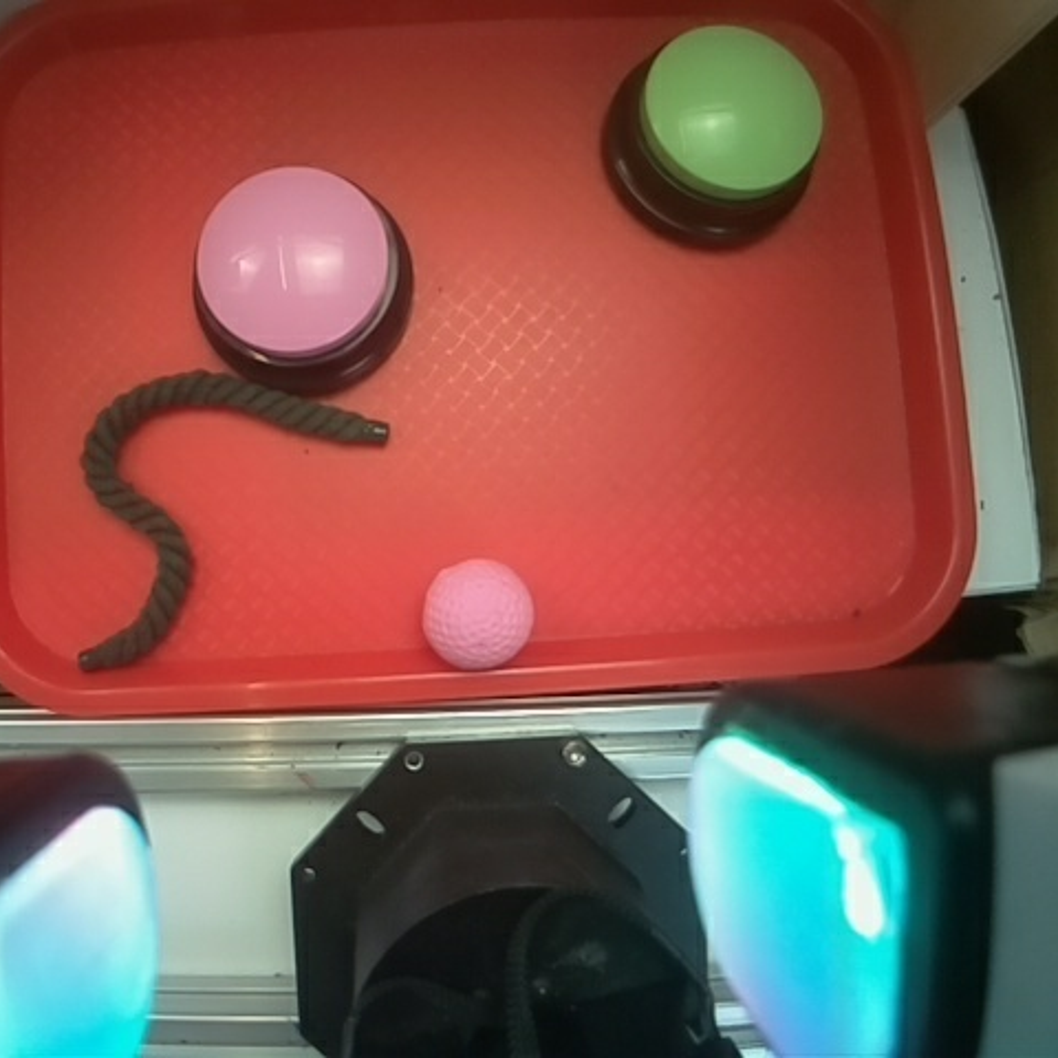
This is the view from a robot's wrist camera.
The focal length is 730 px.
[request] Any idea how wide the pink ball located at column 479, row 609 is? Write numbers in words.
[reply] Forty-two millimetres
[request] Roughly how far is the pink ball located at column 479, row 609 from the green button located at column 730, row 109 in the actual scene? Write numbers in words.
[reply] Two hundred sixteen millimetres
